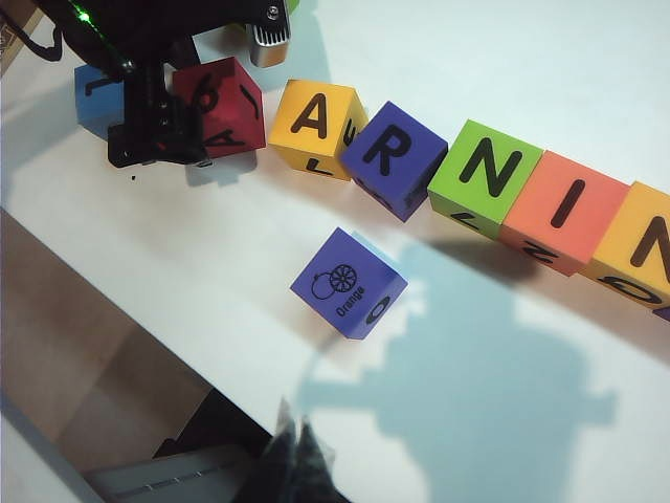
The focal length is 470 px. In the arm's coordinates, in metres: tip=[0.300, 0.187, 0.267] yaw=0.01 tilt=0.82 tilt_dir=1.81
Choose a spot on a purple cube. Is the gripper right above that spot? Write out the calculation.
Purple cube: pixel (396, 154)
Where the gripper would land: (418, 390)
Error right in the image: about -0.005 m
Error up in the image: about 0.150 m
Image right, in the arm's axes = (cos(yaw), sin(yaw)) = (cos(0.01), sin(0.01)) = (1.000, 0.010)
Image up, in the arm's axes = (-sin(yaw), cos(yaw)) = (-0.010, 1.000)
Move = error right * image right + error up * image up = -0.005 * (1.000, 0.010) + 0.150 * (-0.010, 1.000) = (-0.007, 0.150) m
Goal = tip + move = (0.300, 0.187) + (-0.007, 0.150) = (0.293, 0.337) m
Length of the move = sqrt((-0.007)^2 + 0.150^2) = 0.150 m
Lined up (within 0.02 m)? 0.150 >= 0.02, so no
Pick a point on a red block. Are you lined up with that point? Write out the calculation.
Red block: pixel (228, 99)
Where the gripper would land: (418, 390)
Error right in the image: about -0.129 m
Error up in the image: about 0.205 m
Image right, in the arm's axes = (cos(yaw), sin(yaw)) = (cos(0.01), sin(0.01)) = (1.000, 0.010)
Image up, in the arm's axes = (-sin(yaw), cos(yaw)) = (-0.010, 1.000)
Move = error right * image right + error up * image up = -0.129 * (1.000, 0.010) + 0.205 * (-0.010, 1.000) = (-0.131, 0.204) m
Goal = tip + move = (0.300, 0.187) + (-0.131, 0.204) = (0.169, 0.391) m
Length of the move = sqrt((-0.131)^2 + 0.204^2) = 0.242 m
Lined up (within 0.02 m)? 0.242 >= 0.02, so no
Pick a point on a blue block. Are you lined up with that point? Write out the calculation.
Blue block: pixel (98, 99)
Where the gripper would land: (418, 390)
Error right in the image: about -0.246 m
Error up in the image: about 0.220 m
Image right, in the arm's axes = (cos(yaw), sin(yaw)) = (cos(0.01), sin(0.01)) = (1.000, 0.010)
Image up, in the arm's axes = (-sin(yaw), cos(yaw)) = (-0.010, 1.000)
Move = error right * image right + error up * image up = -0.246 * (1.000, 0.010) + 0.220 * (-0.010, 1.000) = (-0.248, 0.218) m
Goal = tip + move = (0.300, 0.187) + (-0.248, 0.218) = (0.052, 0.405) m
Length of the move = sqrt((-0.248)^2 + 0.218^2) = 0.330 m
Lined up (within 0.02 m)? 0.330 >= 0.02, so no
